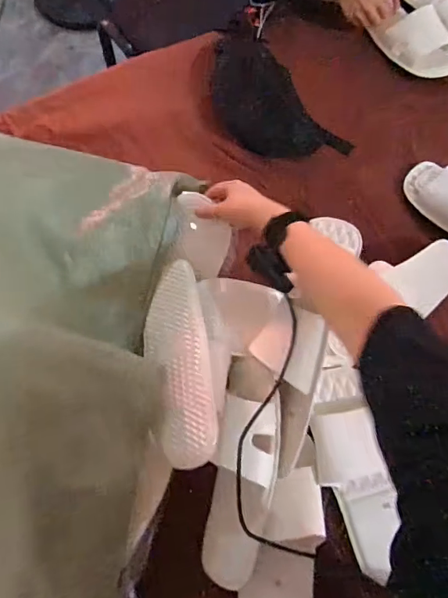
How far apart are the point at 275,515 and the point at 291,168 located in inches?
21.39

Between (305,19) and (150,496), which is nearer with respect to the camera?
(150,496)

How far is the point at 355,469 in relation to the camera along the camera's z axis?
0.632 metres

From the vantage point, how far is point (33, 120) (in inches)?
33.51

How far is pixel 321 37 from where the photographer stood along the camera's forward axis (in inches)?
35.32

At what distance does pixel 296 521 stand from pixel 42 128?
0.761 m

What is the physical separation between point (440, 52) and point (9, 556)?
99.9cm

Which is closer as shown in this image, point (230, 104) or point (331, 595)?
point (331, 595)

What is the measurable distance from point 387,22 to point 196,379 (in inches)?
30.21

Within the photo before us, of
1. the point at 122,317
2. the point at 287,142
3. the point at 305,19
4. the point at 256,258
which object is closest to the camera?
the point at 256,258

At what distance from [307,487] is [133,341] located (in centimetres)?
29.5

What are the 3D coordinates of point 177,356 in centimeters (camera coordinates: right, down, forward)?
(-5.5, 6.9, 60.9)

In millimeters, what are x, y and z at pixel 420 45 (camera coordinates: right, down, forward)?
(378, -489, 807)

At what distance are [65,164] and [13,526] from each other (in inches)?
17.33

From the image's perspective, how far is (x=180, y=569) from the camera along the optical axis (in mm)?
645

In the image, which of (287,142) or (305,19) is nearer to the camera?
(287,142)

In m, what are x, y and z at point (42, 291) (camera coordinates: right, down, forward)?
(-0.221, -0.014, 0.602)

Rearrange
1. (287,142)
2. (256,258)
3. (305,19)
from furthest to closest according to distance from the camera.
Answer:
(305,19) > (287,142) > (256,258)

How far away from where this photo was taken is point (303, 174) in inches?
31.45

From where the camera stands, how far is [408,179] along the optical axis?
0.761 meters

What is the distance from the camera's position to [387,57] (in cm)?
84.1

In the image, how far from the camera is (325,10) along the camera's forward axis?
0.861 meters

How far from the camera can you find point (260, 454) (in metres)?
0.595
